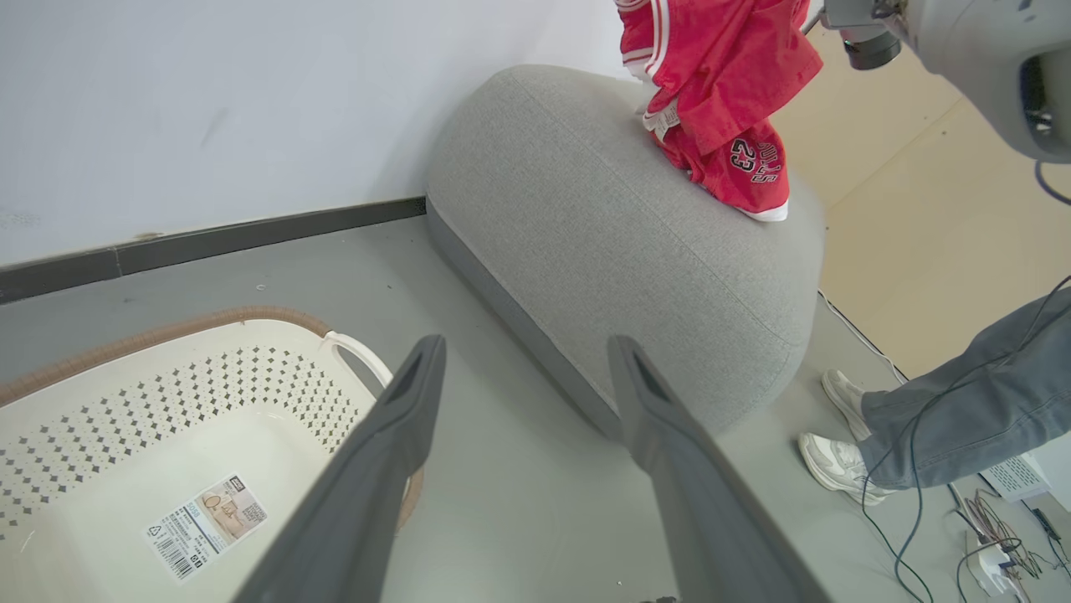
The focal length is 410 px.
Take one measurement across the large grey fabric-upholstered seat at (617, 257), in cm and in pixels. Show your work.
Real span ~ 54.4 cm
Edges: (433, 149), (799, 364)
Span in pixels = sqrt((799 - 433)**2 + (364 - 149)**2) = 424 px
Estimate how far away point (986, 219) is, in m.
1.408
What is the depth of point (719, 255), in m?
0.446
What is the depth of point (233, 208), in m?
0.469
